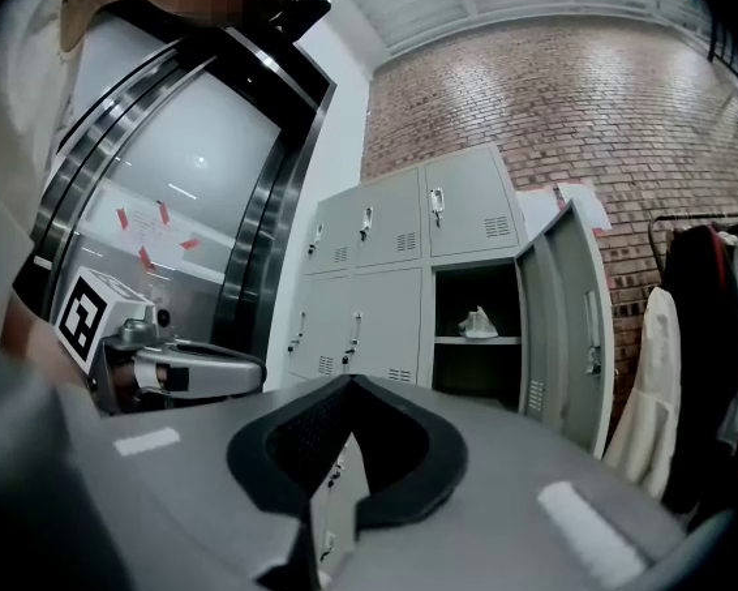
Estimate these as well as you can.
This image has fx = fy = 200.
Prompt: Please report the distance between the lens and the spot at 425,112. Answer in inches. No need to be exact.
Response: Somewhere near 51 inches.

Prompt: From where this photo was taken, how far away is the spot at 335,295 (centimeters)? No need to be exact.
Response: About 77 centimeters.

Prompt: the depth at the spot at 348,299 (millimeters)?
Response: The camera is 730 millimeters from the spot at 348,299.

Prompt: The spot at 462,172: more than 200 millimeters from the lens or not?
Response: yep

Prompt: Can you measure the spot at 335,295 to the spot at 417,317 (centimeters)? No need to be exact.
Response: Straight line: 34 centimeters.

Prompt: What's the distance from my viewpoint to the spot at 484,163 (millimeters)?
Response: Around 559 millimeters.

